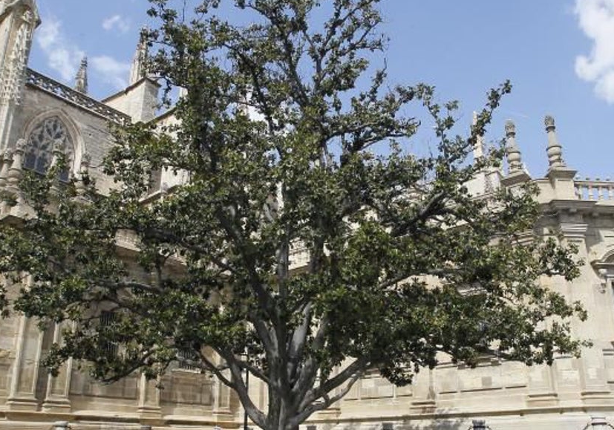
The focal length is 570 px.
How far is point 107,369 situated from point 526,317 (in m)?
8.63

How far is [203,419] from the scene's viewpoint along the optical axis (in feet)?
71.0

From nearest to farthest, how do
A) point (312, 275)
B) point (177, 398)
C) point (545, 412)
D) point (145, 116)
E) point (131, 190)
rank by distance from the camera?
point (312, 275) → point (131, 190) → point (545, 412) → point (177, 398) → point (145, 116)

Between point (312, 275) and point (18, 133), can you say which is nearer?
point (312, 275)

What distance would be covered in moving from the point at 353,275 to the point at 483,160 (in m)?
4.01

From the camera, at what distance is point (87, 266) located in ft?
36.4

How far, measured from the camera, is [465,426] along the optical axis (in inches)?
688

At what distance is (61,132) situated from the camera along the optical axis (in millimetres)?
26985

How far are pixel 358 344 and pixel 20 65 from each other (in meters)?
21.0

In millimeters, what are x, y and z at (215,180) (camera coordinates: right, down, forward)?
(-1607, -606, 10077)

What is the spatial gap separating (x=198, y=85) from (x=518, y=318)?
7.46 m

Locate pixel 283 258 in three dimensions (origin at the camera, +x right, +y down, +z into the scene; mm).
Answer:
(-473, 900, 11626)

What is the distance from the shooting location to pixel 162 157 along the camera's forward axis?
11.2 meters

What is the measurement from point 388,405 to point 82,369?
11019 millimetres

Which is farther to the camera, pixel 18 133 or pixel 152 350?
pixel 18 133

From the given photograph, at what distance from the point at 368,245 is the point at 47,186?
22.2 ft

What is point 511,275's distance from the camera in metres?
10.6

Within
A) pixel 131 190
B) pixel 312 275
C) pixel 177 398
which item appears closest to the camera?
pixel 312 275

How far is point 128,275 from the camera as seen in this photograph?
12051 mm

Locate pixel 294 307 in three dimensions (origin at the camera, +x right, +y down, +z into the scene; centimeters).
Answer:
(-23, 167, 1024)

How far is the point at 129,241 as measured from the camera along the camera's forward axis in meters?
21.4

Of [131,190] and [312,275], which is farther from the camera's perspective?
[131,190]

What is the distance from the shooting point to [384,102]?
13105 millimetres
